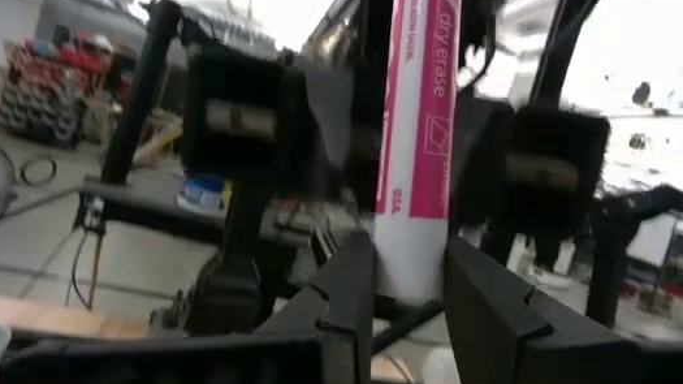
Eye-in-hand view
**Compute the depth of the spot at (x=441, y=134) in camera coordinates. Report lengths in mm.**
Roughly 97 mm

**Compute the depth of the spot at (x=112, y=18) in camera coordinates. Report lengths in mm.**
Roughly 4501 mm

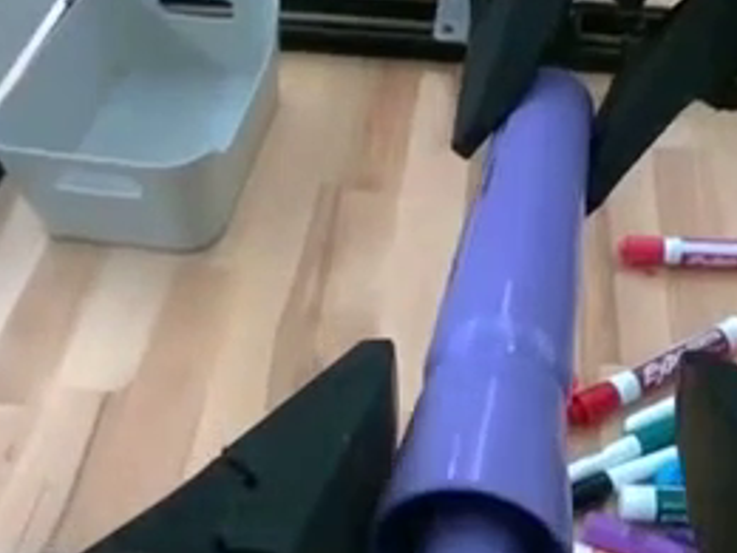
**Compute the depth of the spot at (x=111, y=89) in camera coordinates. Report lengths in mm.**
Roughly 700 mm

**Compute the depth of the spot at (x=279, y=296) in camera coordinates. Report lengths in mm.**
Roughly 571 mm

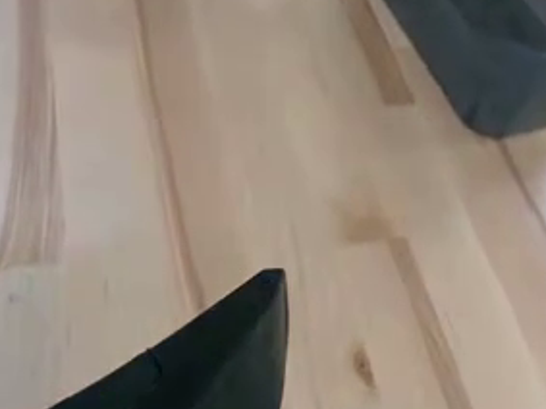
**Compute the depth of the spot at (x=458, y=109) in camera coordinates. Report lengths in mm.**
Roughly 409 mm

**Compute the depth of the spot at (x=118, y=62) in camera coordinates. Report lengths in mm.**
Roughly 402 mm

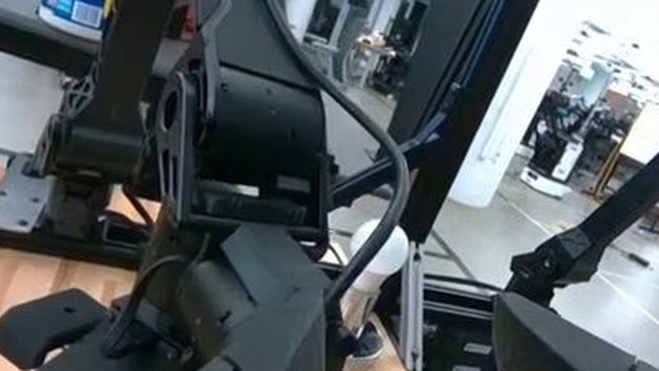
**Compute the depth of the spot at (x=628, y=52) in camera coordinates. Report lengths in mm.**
Roughly 4670 mm

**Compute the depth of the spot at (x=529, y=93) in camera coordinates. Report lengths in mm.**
Roughly 4097 mm

